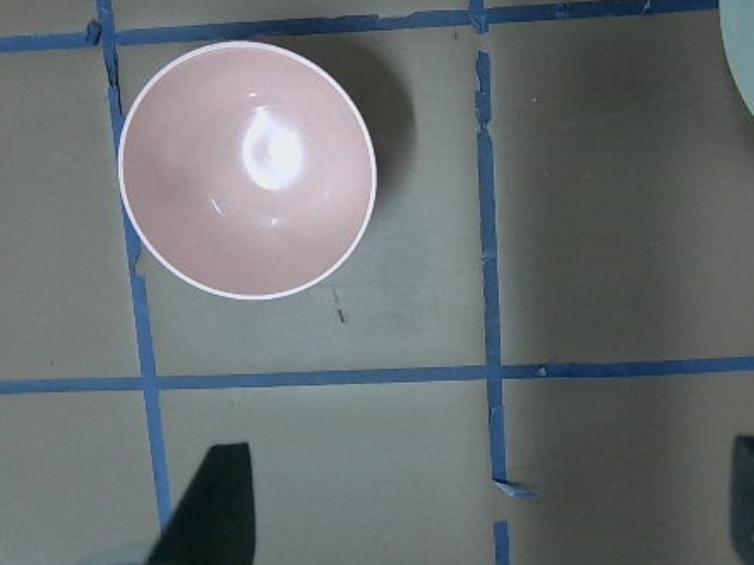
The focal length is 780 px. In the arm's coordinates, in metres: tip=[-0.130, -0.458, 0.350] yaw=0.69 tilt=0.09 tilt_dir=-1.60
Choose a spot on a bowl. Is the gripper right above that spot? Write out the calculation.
Bowl: pixel (245, 156)
Spot straight below the gripper: (475, 176)
Gap right in the picture ≈ -0.149 m
Gap up in the picture ≈ 0.014 m
Picture right, in the arm's axes = (cos(yaw), sin(yaw)) = (cos(0.69), sin(0.69)) = (0.771, 0.637)
Picture up, in the arm's axes = (-sin(yaw), cos(yaw)) = (-0.637, 0.771)
Move = gap right * picture right + gap up * picture up = -0.149 * (0.771, 0.637) + 0.014 * (-0.637, 0.771) = (-0.124, -0.084) m
Target = tip + move = (-0.130, -0.458) + (-0.124, -0.084) = (-0.254, -0.542) m
Length of the move = sqrt((-0.124)^2 + (-0.084)^2) = 0.150 m
Lined up (within 0.02 m)? 0.150 >= 0.02, so no
